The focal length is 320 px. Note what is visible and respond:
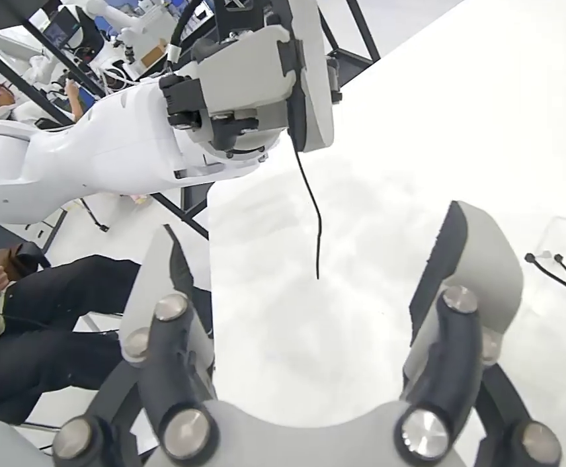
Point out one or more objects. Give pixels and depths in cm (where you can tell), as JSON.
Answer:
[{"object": "black zip tie", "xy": [307, 190]}, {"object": "white table", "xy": [536, 119], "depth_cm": 27.1}]

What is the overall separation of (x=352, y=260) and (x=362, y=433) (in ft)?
0.841

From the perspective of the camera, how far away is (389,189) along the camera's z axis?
33.5 cm

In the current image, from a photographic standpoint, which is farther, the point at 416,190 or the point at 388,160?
the point at 388,160

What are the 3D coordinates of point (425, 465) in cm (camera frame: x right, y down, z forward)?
(2.4, 4.1, 5.6)

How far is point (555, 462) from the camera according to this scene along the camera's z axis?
0.202ft

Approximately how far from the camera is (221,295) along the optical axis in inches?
15.37

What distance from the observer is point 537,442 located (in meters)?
0.065

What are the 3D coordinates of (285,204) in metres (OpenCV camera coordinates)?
(-0.003, -0.033, 0.421)

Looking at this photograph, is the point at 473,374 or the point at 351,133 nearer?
the point at 473,374

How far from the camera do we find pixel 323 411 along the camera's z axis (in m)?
0.252

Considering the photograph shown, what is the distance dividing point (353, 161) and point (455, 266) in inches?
13.00

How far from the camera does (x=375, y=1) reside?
221.7cm

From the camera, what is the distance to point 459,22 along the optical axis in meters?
0.426

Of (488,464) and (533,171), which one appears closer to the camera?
(488,464)

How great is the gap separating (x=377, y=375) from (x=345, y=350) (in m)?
0.033

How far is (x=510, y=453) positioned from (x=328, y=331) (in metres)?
0.225

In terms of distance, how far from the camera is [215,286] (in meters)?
0.405
